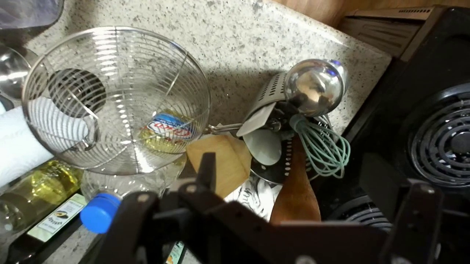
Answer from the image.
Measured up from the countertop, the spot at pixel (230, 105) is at 0 centimetres.
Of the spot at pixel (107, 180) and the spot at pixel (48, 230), the spot at pixel (107, 180) is higher.
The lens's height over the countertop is 49 centimetres.
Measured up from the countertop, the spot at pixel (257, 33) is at 0 centimetres.
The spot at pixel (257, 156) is 18 centimetres above the countertop.
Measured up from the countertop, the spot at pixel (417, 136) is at 5 centimetres.
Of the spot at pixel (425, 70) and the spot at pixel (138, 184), the spot at pixel (425, 70) is lower.
